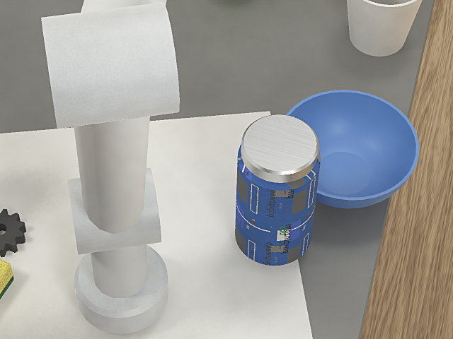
### What depth does the camera see the bowl at [359, 146] at?
Options: 1170 mm | 2286 mm | 599 mm | 307 mm
1170 mm

### What depth does the camera see the jar at [276, 189] at?
Options: 2163 mm | 993 mm | 4708 mm
993 mm

### What depth does the camera see pixel [236, 232] at?
Options: 1091 mm | 681 mm
1091 mm

### What depth does the camera see pixel [90, 207] at?
Options: 888 mm | 634 mm | 1243 mm
888 mm

### What depth does the camera see pixel [405, 277] at?
Options: 574 mm | 1105 mm | 298 mm | 2128 mm
2128 mm

### What depth does the camera see pixel [26, 161] at?
Options: 246 mm | 113 mm | 1160 mm | 534 mm
1160 mm

